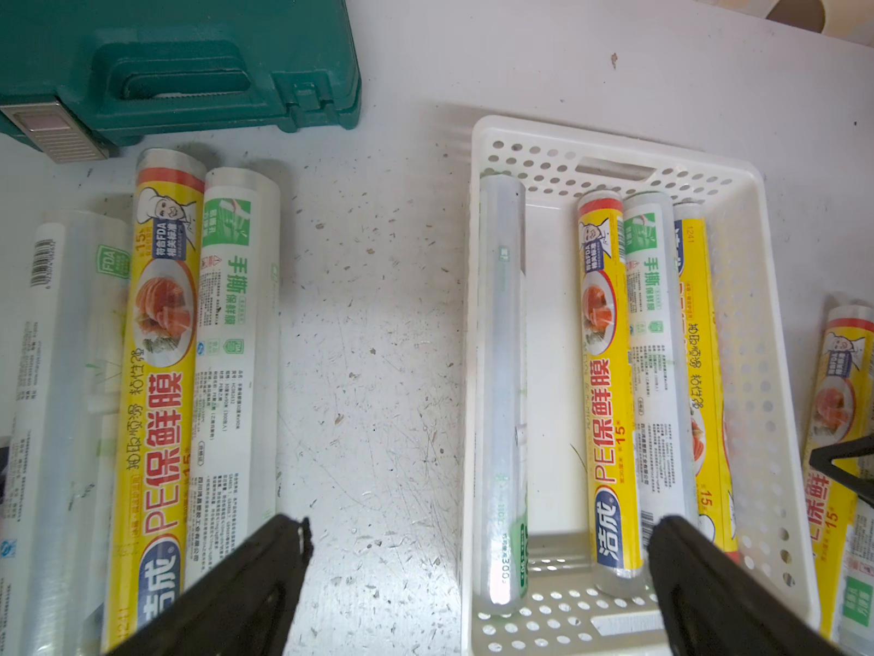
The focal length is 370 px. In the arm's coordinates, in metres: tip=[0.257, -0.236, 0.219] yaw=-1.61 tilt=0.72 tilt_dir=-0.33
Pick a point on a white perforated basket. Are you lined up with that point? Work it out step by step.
White perforated basket: at (617, 152)
Spot straight below the gripper: (414, 451)
Error right in the image ~ 0.144 m
Error up in the image ~ 0.216 m
Image right, in the arm's axes = (cos(yaw), sin(yaw)) = (cos(-1.61), sin(-1.61)) = (-0.039, -0.999)
Image up, in the arm's axes = (-sin(yaw), cos(yaw)) = (0.999, -0.039)
Move = error right * image right + error up * image up = 0.144 * (-0.039, -0.999) + 0.216 * (0.999, -0.039) = (0.210, -0.152) m
New position = tip + move = (0.257, -0.236) + (0.210, -0.152) = (0.467, -0.388) m
Length of the move = sqrt(0.210**2 + (-0.152)**2) = 0.259 m
Lined up (within 0.02 m)? 0.259 >= 0.02, so no
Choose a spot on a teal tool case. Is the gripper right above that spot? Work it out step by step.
Teal tool case: at (154, 69)
Spot straight below the gripper: (414, 451)
Error right in the image ~ -0.200 m
Error up in the image ~ 0.259 m
Image right, in the arm's axes = (cos(yaw), sin(yaw)) = (cos(-1.61), sin(-1.61)) = (-0.039, -0.999)
Image up, in the arm's axes = (-sin(yaw), cos(yaw)) = (0.999, -0.039)
Move = error right * image right + error up * image up = -0.200 * (-0.039, -0.999) + 0.259 * (0.999, -0.039) = (0.267, 0.190) m
New position = tip + move = (0.257, -0.236) + (0.267, 0.190) = (0.524, -0.046) m
Length of the move = sqrt(0.267**2 + 0.190**2) = 0.328 m
Lined up (within 0.02 m)? 0.328 >= 0.02, so no
